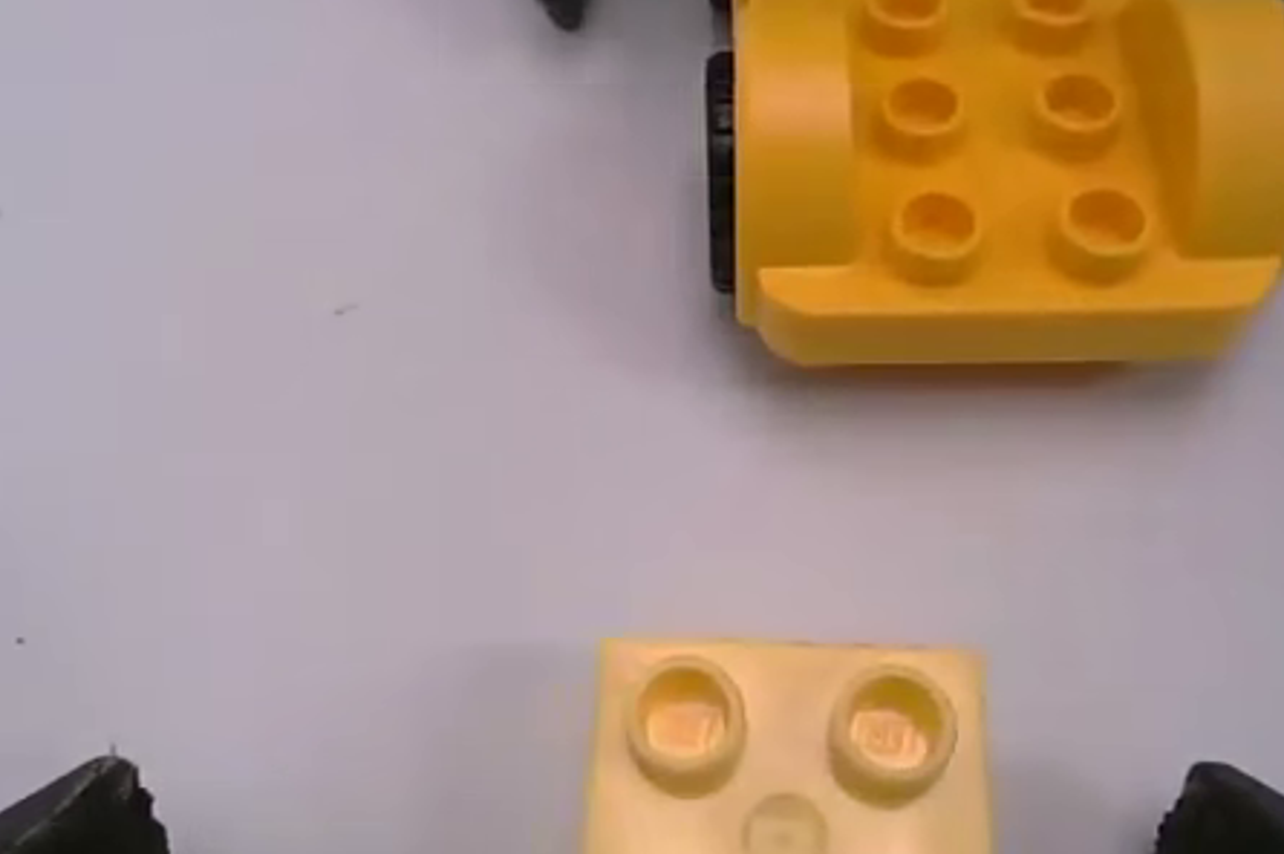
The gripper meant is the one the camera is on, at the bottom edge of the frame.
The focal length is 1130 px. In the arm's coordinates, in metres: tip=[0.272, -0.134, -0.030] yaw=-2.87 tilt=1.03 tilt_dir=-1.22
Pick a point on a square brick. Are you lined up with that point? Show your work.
Square brick: pixel (789, 835)
Where the gripper would land if lowered straight down: (653, 826)
Gap right in the image ~ 0.012 m
Gap up in the image ~ -0.002 m
Image right, in the arm's axes = (cos(yaw), sin(yaw)) = (cos(-2.87), sin(-2.87)) = (-0.963, -0.268)
Image up, in the arm's axes = (-sin(yaw), cos(yaw)) = (0.268, -0.963)
Move = gap right * image right + gap up * image up = 0.012 * (-0.963, -0.268) + (-0.002) * (0.268, -0.963) = (-0.012, -0.001) m
Goal = tip + move = (0.272, -0.134) + (-0.012, -0.001) = (0.260, -0.135) m
Length of the move = sqrt((-0.012)**2 + (-0.001)**2) = 0.012 m
Lined up (within 0.02 m)? 0.012 < 0.02, so yes
